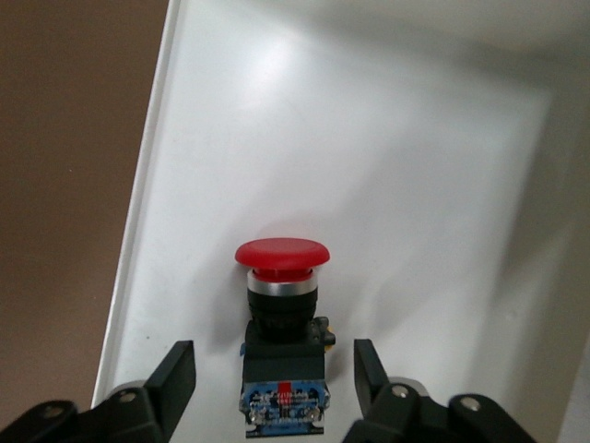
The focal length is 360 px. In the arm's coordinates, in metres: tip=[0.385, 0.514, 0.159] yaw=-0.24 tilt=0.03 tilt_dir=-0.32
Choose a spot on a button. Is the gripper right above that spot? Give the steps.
Button: pixel (281, 325)
Spot straight below the gripper: (273, 352)
Gap right in the picture: about 0.004 m
Gap up in the picture: about 0.022 m
Picture right, in the arm's axes = (cos(yaw), sin(yaw)) = (cos(-0.24), sin(-0.24)) = (0.971, -0.238)
Picture up, in the arm's axes = (-sin(yaw), cos(yaw)) = (0.238, 0.971)
Move = gap right * picture right + gap up * picture up = 0.004 * (0.971, -0.238) + 0.022 * (0.238, 0.971) = (0.009, 0.020) m
New position = tip + move = (0.385, 0.514) + (0.009, 0.020) = (0.394, 0.534) m
Distance to move = sqrt(0.009^2 + 0.020^2) = 0.022 m
Lined up (within 0.02 m)? 0.022 >= 0.02, so no
